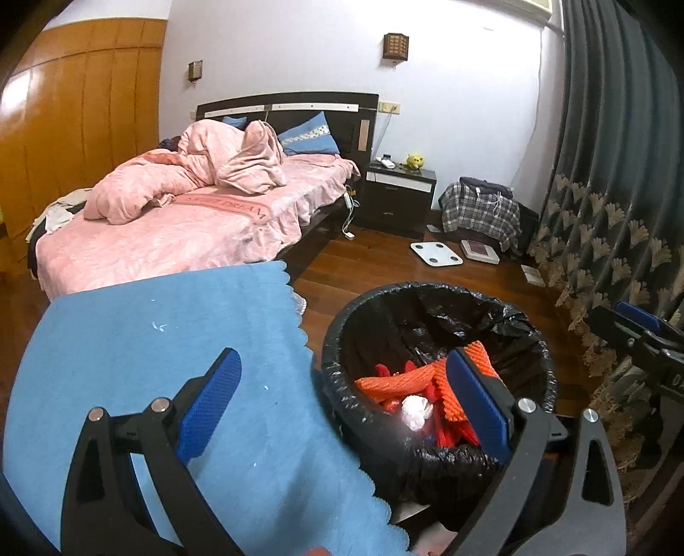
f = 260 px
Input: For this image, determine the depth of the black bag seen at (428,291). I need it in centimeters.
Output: 45.1 cm
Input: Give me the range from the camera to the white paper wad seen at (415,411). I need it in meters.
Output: 0.346 m
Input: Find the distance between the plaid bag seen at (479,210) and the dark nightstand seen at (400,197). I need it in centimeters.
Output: 59.6 cm
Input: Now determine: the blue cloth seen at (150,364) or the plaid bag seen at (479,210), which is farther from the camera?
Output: The plaid bag
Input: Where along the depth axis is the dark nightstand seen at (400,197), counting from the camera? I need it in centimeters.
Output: 171.8 cm
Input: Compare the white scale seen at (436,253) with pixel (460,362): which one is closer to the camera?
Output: Pixel (460,362)
